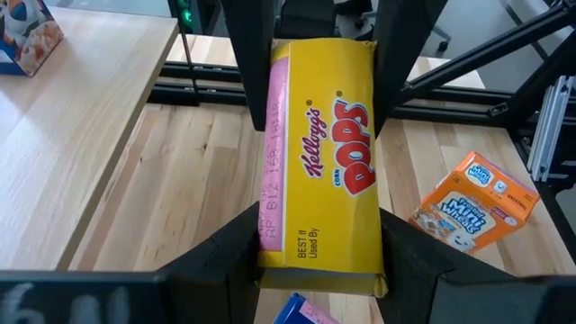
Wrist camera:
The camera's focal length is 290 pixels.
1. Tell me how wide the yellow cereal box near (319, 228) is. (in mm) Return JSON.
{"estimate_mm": 29}
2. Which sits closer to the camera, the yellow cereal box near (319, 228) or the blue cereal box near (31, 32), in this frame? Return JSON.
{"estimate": "yellow cereal box"}
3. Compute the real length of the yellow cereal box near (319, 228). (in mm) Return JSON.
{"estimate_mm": 71}
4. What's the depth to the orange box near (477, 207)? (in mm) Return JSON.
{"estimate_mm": 292}
